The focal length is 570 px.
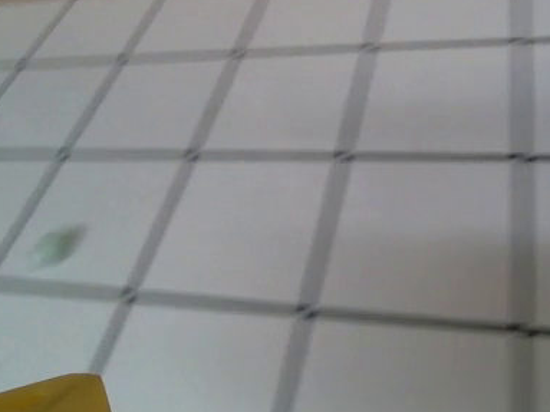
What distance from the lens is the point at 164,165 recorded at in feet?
1.208

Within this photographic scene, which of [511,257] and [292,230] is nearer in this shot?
[511,257]

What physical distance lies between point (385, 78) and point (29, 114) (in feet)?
0.886

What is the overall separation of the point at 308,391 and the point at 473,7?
283 mm

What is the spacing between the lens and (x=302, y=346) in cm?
26.5

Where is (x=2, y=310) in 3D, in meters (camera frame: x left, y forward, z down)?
(0.150, 0.332, 0.058)

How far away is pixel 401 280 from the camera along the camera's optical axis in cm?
27.0

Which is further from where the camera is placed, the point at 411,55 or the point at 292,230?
the point at 411,55

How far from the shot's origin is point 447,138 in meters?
0.315

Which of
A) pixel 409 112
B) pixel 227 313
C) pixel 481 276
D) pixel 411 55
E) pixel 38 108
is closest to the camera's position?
pixel 481 276

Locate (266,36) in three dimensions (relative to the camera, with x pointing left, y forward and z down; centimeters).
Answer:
(0.6, 42.5, -12.7)

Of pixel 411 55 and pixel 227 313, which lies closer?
pixel 227 313

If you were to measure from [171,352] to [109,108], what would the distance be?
21.1 cm

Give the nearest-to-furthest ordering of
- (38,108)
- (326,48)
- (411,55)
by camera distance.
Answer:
(411,55) → (326,48) → (38,108)

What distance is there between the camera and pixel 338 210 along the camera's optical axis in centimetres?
30.7

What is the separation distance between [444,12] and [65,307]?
1.010 ft

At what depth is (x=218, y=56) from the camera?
0.426 meters

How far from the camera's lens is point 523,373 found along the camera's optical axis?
0.227 m

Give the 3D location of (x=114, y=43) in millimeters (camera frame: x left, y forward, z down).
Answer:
(131, 478, -133)

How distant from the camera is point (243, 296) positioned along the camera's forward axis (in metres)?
0.291

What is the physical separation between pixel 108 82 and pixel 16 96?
8.1 centimetres

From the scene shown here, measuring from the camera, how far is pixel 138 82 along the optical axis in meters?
0.433

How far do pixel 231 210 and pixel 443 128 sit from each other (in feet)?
0.429
